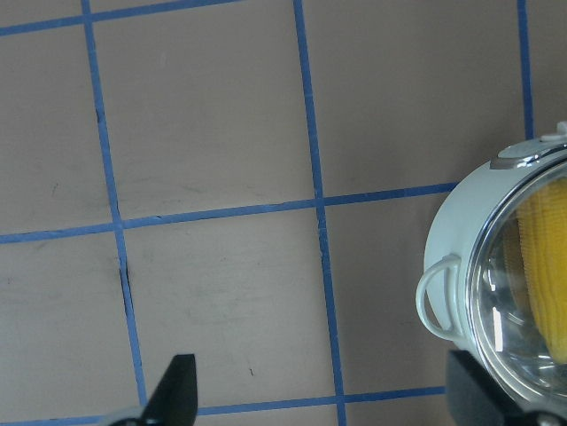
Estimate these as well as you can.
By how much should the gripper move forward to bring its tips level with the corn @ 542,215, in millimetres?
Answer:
Approx. 215mm.
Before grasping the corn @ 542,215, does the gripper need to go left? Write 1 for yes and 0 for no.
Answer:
0
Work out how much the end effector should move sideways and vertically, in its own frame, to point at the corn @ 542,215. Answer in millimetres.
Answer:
Right: 221mm, then up: 34mm.
